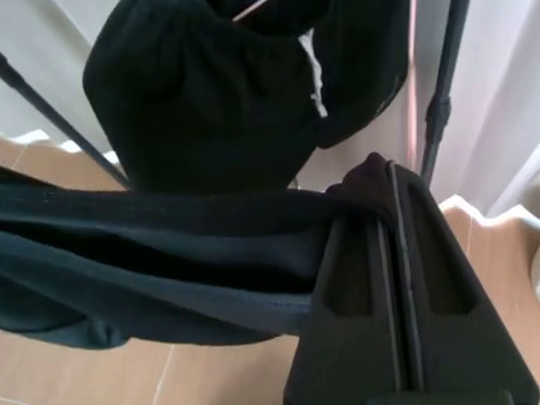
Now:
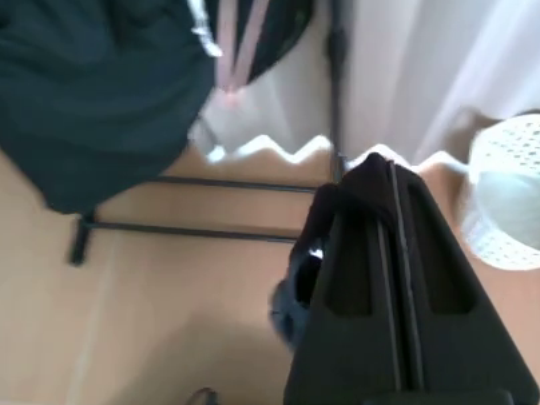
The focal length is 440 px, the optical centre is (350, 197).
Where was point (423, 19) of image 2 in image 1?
[512, 82]
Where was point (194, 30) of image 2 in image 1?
[312, 95]
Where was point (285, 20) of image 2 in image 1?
[386, 85]
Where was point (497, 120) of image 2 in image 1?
out of view
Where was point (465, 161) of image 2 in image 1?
out of view
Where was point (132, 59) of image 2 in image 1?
[255, 120]
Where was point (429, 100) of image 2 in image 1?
[513, 158]
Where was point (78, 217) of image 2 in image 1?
hidden
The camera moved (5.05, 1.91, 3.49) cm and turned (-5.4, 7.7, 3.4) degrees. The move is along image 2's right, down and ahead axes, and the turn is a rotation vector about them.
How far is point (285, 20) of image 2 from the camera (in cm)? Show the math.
Match in image 1: (386, 85)
Lens distortion: small
With the camera's turn undone = (386, 85) rotated by (5.4, -7.7, -3.4) degrees = (319, 39)
Shift in x = 319 − 285 = 34 px
Pixels from centre = 319 − 350 = -31 px
Depth = (focal length × move right − pixels from centre × move ahead) / shift = (440 × 5.05 − (-31) × 3.49) / 34 = (2222 − (-108.19)) / 34 = 2330.19 / 34 = 68.5 cm
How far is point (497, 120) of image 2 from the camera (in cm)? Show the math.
Match in image 1: out of view, so can't triangulate
Depth ≈ 114.3 cm
